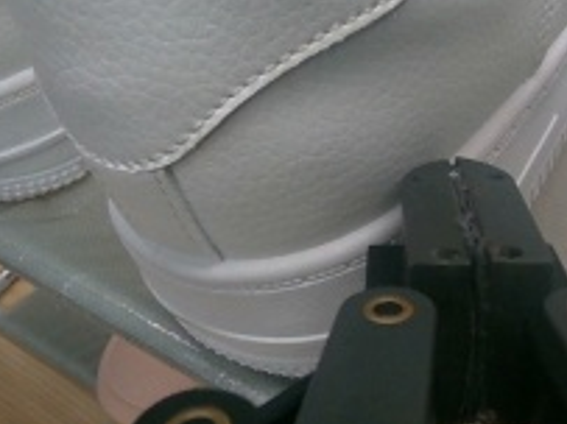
What is the Euclidean distance between the spot at pixel (48, 327) and the spot at pixel (389, 182)?
A. 0.677 m B. 0.352 m C. 0.183 m
B
Is the spot at pixel (308, 288) nearer to the camera than the spot at pixel (509, 271), or the other way round?
A. the spot at pixel (509, 271) B. the spot at pixel (308, 288)
A
I need to know: is the spot at pixel (48, 327) over 0.2 m from the camera?
A. Yes B. No
A
